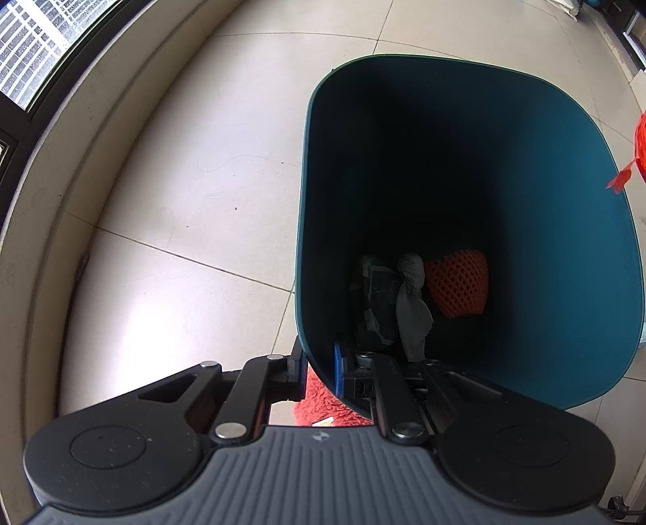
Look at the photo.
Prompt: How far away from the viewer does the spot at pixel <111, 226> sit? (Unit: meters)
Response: roughly 0.496m

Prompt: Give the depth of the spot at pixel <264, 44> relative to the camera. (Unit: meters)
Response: roughly 0.565m

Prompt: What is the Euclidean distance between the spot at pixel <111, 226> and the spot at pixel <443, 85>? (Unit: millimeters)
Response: roughly 606mm

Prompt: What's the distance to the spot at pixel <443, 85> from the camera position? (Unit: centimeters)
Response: roughly 16.4cm

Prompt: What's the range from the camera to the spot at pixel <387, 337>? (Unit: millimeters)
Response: roughly 342mm

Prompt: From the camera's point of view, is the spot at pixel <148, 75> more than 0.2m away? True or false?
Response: true

